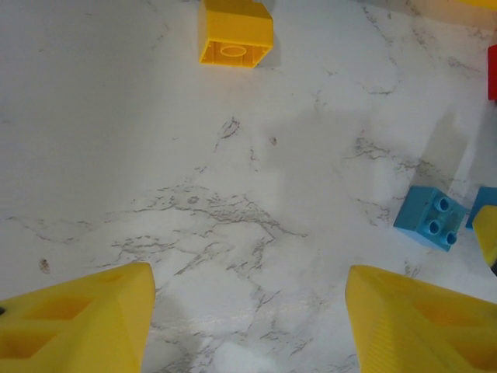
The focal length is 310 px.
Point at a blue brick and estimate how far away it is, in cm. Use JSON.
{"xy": [430, 217], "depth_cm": 19.0}
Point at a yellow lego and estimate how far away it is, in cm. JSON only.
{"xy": [235, 27], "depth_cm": 13.7}
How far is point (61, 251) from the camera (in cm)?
14.9
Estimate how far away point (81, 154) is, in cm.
14.9
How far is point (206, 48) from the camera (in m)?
0.143
